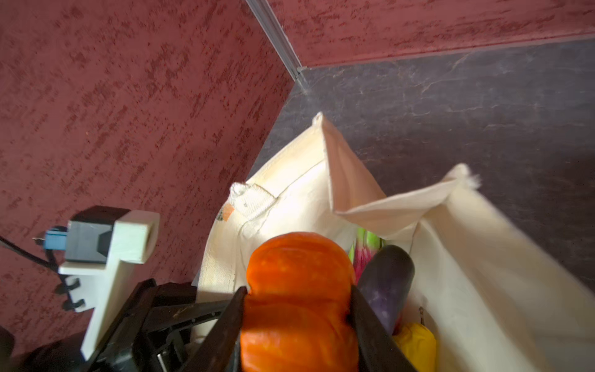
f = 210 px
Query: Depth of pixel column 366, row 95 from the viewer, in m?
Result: 0.510 metres.
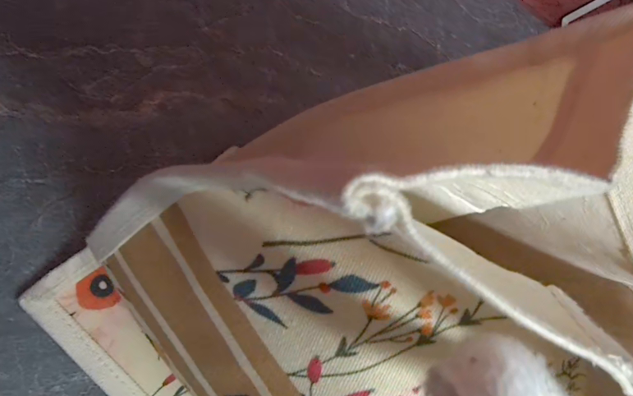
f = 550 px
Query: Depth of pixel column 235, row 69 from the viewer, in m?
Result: 0.415 metres.
